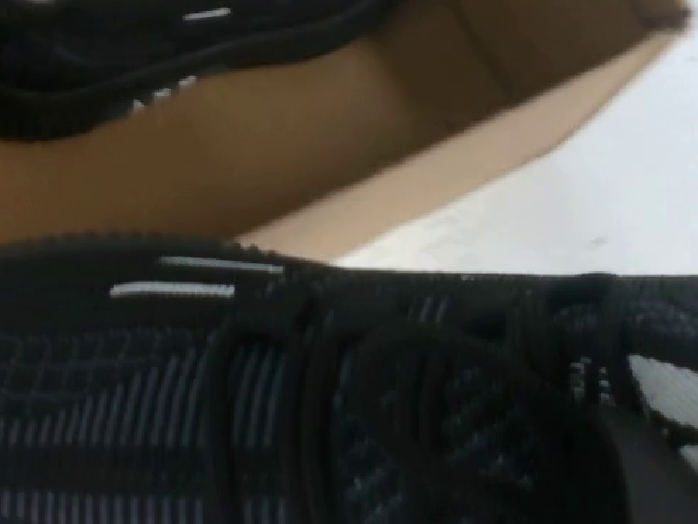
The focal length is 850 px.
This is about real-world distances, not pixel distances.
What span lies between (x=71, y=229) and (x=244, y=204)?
8.1 centimetres

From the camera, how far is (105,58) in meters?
0.371

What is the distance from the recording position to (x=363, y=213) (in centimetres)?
34.6

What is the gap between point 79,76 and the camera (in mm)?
373

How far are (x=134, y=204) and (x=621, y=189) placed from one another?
264 millimetres

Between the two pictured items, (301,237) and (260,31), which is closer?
(301,237)

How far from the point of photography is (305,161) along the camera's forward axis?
0.428 metres

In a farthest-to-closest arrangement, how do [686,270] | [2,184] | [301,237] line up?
[686,270]
[2,184]
[301,237]

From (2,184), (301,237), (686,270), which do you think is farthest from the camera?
(686,270)

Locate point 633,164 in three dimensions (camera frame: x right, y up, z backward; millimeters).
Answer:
(159, 54, -490)

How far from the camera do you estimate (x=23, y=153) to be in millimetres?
393

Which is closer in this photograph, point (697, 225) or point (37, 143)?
point (37, 143)

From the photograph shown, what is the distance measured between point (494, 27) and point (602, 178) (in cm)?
10.2

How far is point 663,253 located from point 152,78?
284 mm

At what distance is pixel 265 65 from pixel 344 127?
5.0 cm

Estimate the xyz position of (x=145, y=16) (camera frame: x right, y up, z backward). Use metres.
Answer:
(-0.086, 0.103, -0.364)

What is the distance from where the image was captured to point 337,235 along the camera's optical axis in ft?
1.167

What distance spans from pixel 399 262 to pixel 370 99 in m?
0.087

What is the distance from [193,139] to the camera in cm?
41.7

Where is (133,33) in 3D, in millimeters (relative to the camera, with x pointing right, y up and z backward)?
(-92, 97, -368)

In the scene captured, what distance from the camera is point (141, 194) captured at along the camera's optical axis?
40.1 cm

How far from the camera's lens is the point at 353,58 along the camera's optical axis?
1.495ft

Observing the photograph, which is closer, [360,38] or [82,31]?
[82,31]
